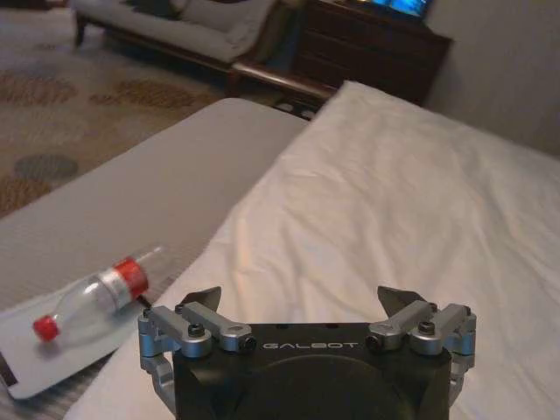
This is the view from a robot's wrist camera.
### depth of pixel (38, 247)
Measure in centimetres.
Somewhere near 59.5 centimetres.

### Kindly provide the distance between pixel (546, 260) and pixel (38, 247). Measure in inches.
Looks like 35.9 inches.

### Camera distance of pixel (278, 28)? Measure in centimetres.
It's about 269.3 centimetres away.

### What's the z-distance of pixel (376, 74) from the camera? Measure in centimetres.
Roughly 268.4 centimetres.

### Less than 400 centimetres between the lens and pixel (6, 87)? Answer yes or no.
Yes.

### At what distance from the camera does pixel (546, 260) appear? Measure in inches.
The depth is 24.7 inches.

